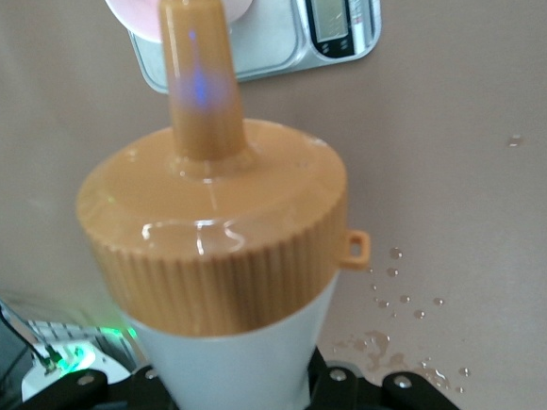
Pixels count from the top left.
<question>Does the gap between the lens and the bottle seen at x=223, y=266 exceed 0.13 m?</question>
<answer>No</answer>
<question>For this image, determine the depth of the point at x=43, y=68. [metres] Leave out the unit.</question>
<answer>0.401</answer>
<question>What is the depth value of the point at x=219, y=247? [metres] Leave out the unit.</question>
<answer>0.097</answer>
<question>How far does the camera sit from the point at x=235, y=354? [metres] Leave out the unit.</question>
<answer>0.117</answer>
<question>Does the point at x=488, y=55 appear deeper in the image than the point at x=321, y=73?</question>
<answer>No</answer>
<question>Need depth of the point at x=429, y=163 from the camera. [metres] Leave out the unit.</question>
<answer>0.314</answer>
<question>How far from the camera would you say the point at x=398, y=94 is? [metres] Leave out the unit.</question>
<answer>0.298</answer>
<question>Based on this photo, what's the distance between the bottle seen at x=223, y=266 and the point at x=235, y=354? [metres] Leave out the unit.</question>
<answer>0.037</answer>
